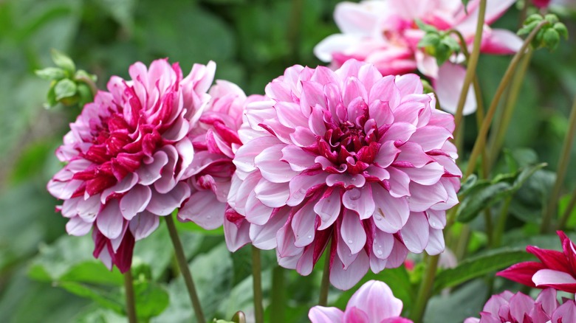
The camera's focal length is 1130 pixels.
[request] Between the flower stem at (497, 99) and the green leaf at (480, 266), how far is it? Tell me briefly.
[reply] 11.3 centimeters
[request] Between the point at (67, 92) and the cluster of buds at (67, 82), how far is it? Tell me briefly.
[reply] 0.7 centimeters
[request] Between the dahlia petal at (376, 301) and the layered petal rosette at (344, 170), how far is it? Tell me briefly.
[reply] 7.3 centimeters
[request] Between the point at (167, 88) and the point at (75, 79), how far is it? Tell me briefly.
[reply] 9.2 centimeters
